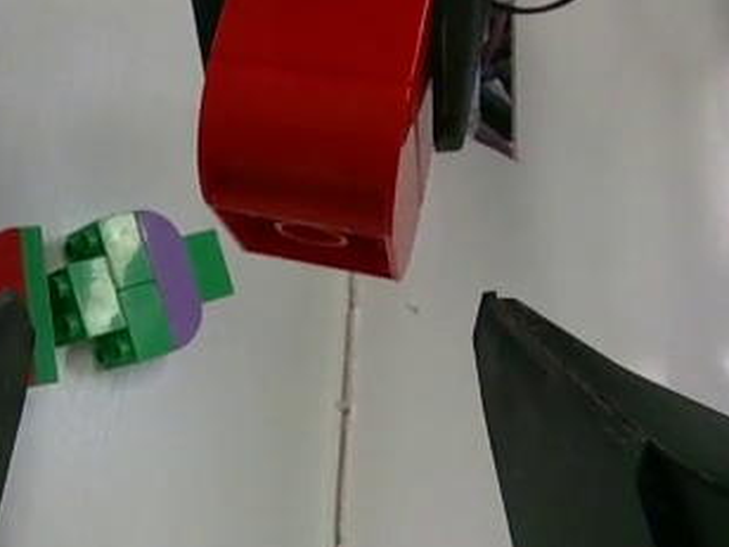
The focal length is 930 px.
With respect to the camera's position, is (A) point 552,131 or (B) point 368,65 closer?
(B) point 368,65

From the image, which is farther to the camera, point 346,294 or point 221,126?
point 346,294

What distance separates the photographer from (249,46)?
0.14m

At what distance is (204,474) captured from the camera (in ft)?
1.41

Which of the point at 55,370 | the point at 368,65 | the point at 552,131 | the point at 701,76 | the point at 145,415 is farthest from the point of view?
the point at 701,76

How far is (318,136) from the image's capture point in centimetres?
13.9

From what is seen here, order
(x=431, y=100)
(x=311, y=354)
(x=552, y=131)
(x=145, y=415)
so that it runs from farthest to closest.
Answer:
1. (x=552, y=131)
2. (x=311, y=354)
3. (x=145, y=415)
4. (x=431, y=100)

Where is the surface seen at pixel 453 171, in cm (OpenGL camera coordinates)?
(5.4, 6.4, -57.9)

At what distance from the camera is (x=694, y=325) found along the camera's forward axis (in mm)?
730

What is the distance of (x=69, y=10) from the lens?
0.42m

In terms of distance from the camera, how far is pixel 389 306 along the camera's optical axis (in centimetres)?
52.2

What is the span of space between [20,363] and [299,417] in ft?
1.09

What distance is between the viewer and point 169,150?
0.45m

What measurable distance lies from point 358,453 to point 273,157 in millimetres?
363

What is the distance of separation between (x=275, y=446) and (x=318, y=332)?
0.07m

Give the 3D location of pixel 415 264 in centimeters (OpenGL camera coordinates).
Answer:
(2.9, 0.6, -54.2)

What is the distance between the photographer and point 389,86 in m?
0.14

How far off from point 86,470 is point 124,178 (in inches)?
5.24

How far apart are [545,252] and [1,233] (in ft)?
1.23

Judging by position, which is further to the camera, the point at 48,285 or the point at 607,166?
the point at 607,166

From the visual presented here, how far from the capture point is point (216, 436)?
0.44 metres

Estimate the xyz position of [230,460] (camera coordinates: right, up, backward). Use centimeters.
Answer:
(-6.4, -8.8, -44.1)

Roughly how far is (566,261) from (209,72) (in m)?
0.52
